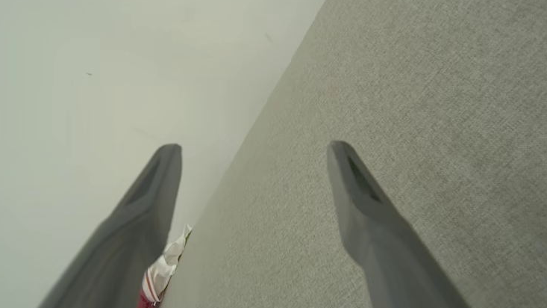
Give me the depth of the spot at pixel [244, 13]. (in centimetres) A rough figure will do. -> Its depth is about 57 cm.
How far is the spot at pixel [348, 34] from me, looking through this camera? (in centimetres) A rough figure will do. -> 31 cm, roughly.
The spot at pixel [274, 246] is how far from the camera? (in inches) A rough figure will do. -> Around 12 in.
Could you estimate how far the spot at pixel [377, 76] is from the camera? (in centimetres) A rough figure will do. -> Estimated at 25 cm.
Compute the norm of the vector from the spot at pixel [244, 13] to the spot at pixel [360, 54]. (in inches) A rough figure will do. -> Roughly 14 in.
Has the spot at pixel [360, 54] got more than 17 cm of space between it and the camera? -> yes
